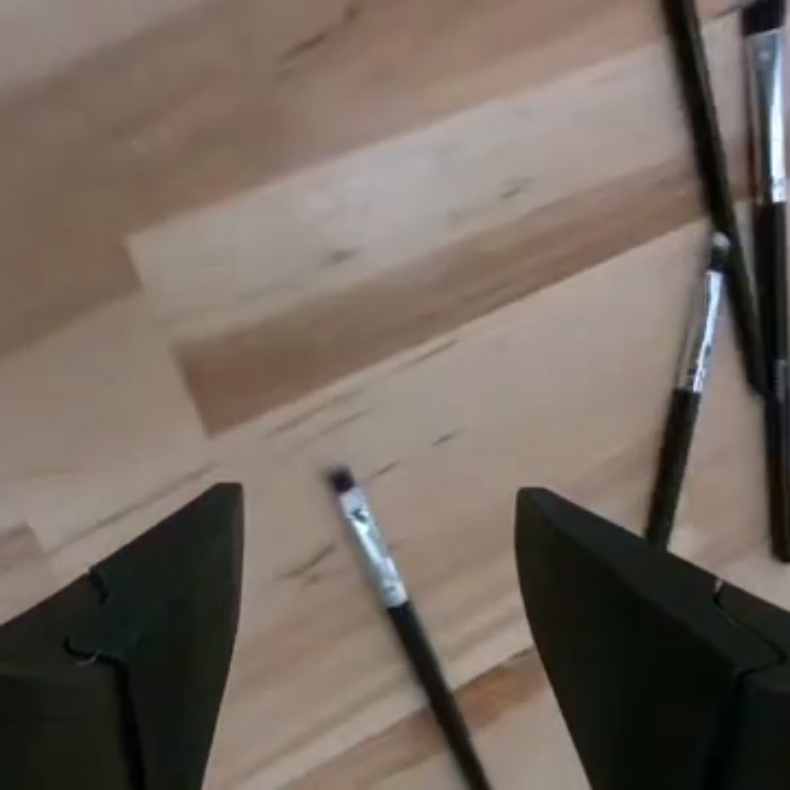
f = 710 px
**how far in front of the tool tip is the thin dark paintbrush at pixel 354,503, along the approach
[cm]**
5.0cm more.

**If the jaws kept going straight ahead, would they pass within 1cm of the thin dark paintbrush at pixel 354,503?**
No

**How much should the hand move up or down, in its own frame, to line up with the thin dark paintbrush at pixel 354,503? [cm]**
The gripper should go 2.3cm down.

